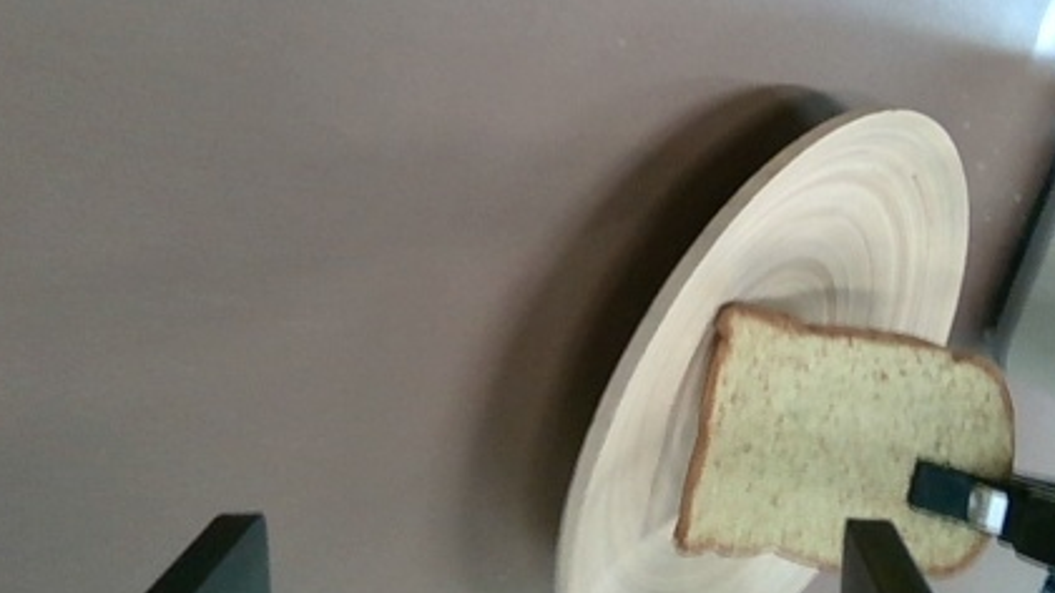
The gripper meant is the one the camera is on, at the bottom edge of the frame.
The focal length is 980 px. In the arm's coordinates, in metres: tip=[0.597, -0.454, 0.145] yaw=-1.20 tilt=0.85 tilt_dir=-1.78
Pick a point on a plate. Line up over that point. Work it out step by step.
Plate: pixel (860, 222)
Spot straight below the gripper: (189, 254)
Gap right in the image ≈ 0.299 m
Gap up in the image ≈ -0.106 m (measured parallel to the ground, though from here the point appears above the landing spot)
Image right, in the arm's axes = (cos(yaw), sin(yaw)) = (cos(-1.20), sin(-1.20)) = (0.362, -0.932)
Image up, in the arm's axes = (-sin(yaw), cos(yaw)) = (0.932, 0.362)
Move = gap right × image right + gap up × image up = 0.299 × (0.362, -0.932) + (-0.106) × (0.932, 0.362) = (0.009, -0.317) m
New position = tip + move = (0.597, -0.454) + (0.009, -0.317) = (0.606, -0.771) m
Length of the move = √(0.009² + (-0.317)²) = 0.317 m
Already lined up (within 0.02 m)? 0.317 ≥ 0.02, so no
